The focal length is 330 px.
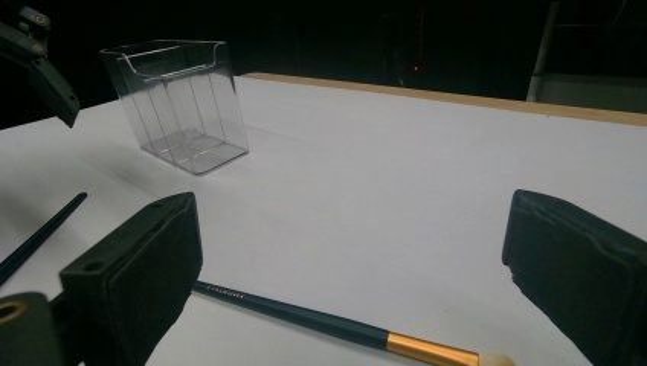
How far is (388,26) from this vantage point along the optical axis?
1695 millimetres

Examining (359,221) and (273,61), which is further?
(273,61)

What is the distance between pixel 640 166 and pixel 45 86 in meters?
0.413

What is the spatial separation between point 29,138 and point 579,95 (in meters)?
1.754

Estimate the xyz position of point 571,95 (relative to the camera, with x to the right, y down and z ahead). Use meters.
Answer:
(1.050, -0.370, 1.390)

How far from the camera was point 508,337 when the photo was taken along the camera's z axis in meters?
0.139

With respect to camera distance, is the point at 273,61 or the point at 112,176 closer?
the point at 112,176

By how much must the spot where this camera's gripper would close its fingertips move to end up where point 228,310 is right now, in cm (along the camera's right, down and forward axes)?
(-5.6, 5.7, 5.2)

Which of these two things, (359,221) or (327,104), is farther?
(327,104)

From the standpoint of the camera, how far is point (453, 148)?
0.294m

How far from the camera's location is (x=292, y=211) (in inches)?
9.20

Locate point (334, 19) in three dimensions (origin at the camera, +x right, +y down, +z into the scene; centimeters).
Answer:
(5.7, -77.8, 156.9)

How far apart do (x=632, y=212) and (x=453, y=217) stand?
0.104m

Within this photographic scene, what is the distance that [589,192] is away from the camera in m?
0.220

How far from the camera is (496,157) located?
0.894 ft

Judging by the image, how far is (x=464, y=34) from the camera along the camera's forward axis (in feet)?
5.312

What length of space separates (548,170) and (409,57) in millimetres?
1899

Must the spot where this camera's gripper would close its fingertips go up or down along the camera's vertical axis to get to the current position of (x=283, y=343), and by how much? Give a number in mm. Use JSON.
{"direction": "down", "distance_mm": 65}

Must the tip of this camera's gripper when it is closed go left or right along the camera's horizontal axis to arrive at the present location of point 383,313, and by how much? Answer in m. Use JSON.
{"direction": "right", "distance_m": 0.020}

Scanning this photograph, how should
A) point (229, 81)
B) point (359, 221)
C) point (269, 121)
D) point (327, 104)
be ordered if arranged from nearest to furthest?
point (359, 221) → point (229, 81) → point (269, 121) → point (327, 104)

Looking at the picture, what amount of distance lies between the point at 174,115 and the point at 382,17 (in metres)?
1.547

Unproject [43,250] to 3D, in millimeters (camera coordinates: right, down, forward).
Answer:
(-185, 45, 218)

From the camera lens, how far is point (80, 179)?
308 mm

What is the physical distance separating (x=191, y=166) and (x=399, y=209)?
0.600ft

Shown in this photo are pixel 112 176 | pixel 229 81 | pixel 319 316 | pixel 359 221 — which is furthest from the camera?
pixel 112 176

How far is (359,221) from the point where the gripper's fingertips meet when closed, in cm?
10.7

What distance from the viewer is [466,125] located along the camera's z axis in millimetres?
336
